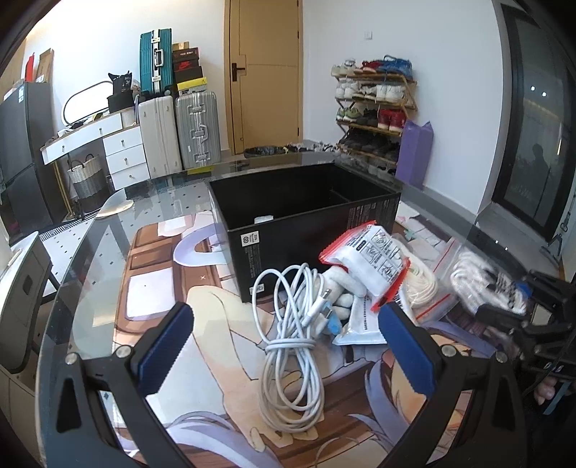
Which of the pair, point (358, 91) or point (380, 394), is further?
point (358, 91)

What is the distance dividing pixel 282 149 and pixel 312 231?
3.959ft

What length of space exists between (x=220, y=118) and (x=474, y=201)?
2424 millimetres

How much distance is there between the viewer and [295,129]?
2.51 meters

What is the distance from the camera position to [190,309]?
10.3 centimetres

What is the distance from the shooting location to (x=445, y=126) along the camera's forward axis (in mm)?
1089

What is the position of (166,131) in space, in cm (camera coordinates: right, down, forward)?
(-96.1, -86.3, 142.2)

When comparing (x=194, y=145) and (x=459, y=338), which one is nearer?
(x=459, y=338)

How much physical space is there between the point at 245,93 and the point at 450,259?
8.166 ft

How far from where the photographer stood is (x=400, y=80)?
1.07 metres

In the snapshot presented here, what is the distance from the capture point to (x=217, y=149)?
5.632 ft

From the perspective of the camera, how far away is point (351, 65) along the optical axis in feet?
4.27

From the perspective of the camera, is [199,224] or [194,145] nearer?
[199,224]

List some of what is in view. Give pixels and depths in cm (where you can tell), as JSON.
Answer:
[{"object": "printed mat", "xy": [223, 323], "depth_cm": 17.0}, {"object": "coiled white cable", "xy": [292, 345]}, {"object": "red-edged white packet", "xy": [367, 261], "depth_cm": 16.2}, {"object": "white dresser", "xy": [108, 144], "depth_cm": 120.5}, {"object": "flat white pouch", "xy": [360, 320], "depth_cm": 15.4}, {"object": "shoe rack", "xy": [374, 107], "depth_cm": 146.5}]

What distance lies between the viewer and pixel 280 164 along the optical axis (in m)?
0.56

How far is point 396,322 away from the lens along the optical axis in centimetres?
8.9

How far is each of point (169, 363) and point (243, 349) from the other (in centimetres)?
8.5

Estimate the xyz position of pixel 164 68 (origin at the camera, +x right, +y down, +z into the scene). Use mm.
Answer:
(-967, -1350, 1150)
